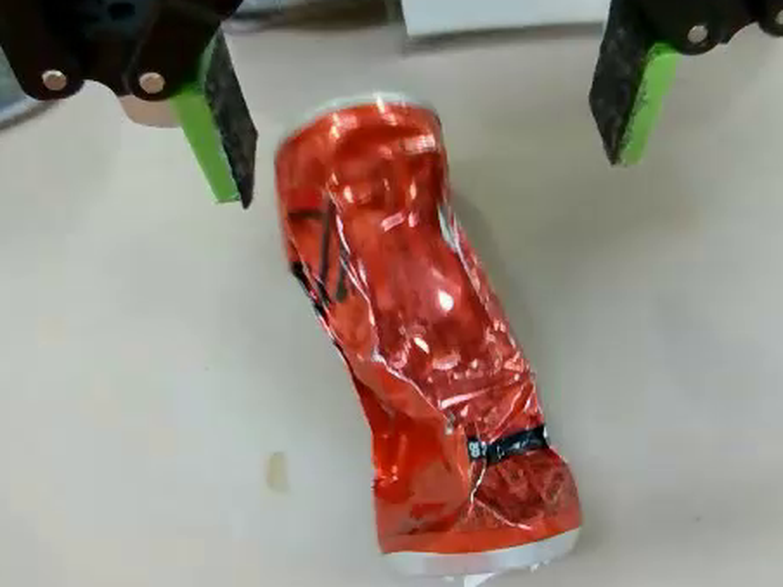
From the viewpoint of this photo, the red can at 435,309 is 15.5 cm away.
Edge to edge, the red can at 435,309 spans 4.2 cm.
